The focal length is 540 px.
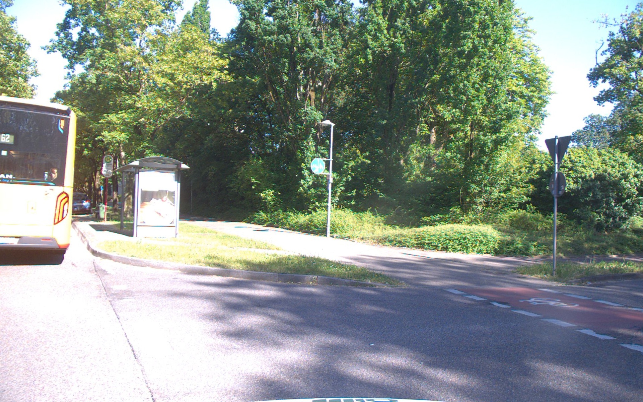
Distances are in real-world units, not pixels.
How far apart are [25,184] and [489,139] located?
1501cm

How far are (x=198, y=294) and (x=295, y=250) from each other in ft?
26.5

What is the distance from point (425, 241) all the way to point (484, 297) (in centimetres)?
910

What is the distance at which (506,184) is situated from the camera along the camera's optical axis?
922 inches

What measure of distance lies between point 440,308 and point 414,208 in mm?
17715

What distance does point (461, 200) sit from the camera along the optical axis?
83.3ft

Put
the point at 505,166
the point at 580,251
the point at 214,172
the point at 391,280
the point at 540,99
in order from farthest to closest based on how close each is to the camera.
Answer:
the point at 214,172
the point at 540,99
the point at 505,166
the point at 580,251
the point at 391,280

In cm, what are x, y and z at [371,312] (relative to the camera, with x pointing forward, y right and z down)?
(761, 63, 153)

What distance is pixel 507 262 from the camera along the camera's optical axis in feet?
51.4

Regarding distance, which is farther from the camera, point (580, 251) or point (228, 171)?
point (228, 171)

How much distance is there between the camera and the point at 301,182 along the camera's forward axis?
2657 centimetres

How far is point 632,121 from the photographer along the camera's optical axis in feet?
81.2

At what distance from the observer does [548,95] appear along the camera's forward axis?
101 feet

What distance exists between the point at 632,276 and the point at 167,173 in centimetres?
1462

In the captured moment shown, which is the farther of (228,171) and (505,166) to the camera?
(228,171)

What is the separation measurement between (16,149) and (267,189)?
65.7 ft

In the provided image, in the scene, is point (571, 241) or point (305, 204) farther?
point (305, 204)

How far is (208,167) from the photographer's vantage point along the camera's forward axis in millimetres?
39005

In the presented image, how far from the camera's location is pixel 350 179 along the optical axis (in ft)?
85.0

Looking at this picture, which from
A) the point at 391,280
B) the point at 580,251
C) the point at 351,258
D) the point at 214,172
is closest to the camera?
the point at 391,280

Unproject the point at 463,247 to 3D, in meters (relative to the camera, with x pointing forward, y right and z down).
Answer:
(17.90, 4.54, 1.56)

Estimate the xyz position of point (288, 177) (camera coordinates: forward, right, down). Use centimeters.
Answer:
(3174, -228, -115)

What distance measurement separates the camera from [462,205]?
26.1 meters
